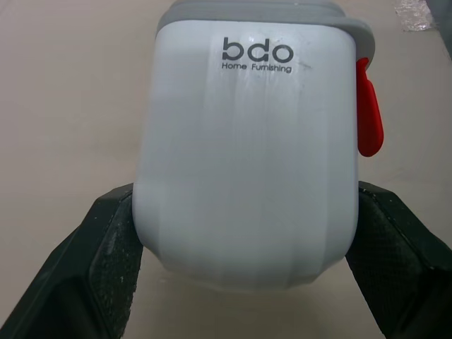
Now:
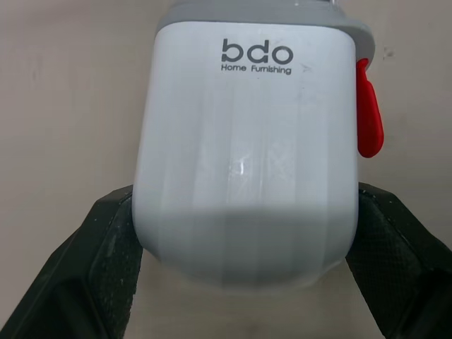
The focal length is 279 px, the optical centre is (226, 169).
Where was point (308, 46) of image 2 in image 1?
moved
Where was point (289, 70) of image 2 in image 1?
moved
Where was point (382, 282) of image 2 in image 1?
on the gripper
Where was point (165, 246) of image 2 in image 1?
moved
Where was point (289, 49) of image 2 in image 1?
moved
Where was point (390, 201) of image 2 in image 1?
on the gripper
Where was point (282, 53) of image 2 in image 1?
moved
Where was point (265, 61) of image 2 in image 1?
moved
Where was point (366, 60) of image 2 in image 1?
on the gripper
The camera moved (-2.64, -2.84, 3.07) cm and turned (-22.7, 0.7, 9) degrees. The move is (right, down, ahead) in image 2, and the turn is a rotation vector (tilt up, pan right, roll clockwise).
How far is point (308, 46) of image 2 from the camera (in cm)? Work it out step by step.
Match in image 1: it moved, so can't triangulate
Estimated depth ~ 7.6 cm
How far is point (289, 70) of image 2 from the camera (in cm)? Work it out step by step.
Match in image 1: it moved, so can't triangulate
Estimated depth ~ 7.4 cm
